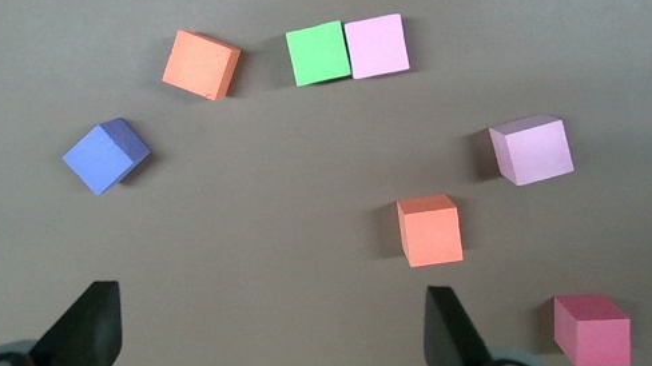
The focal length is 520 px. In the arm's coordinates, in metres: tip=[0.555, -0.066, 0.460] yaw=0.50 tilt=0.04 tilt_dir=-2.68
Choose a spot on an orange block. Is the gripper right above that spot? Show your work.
Orange block: pixel (430, 238)
Going straight down, the gripper lands at: (312, 134)
Gap right in the picture ≈ 0.132 m
Gap up in the picture ≈ -0.113 m
Picture right, in the arm's axes = (cos(yaw), sin(yaw)) = (cos(0.50), sin(0.50)) = (0.878, 0.479)
Picture up, in the arm's axes = (-sin(yaw), cos(yaw)) = (-0.479, 0.878)
Move = gap right × picture right + gap up × picture up = 0.132 × (0.878, 0.479) + (-0.113) × (-0.479, 0.878) = (0.170, -0.036) m
Target = tip + move = (0.555, -0.066) + (0.170, -0.036) = (0.725, -0.102) m
Distance to move = √(0.170² + (-0.036)²) = 0.174 m
Lined up (within 0.02 m)? 0.174 ≥ 0.02, so no
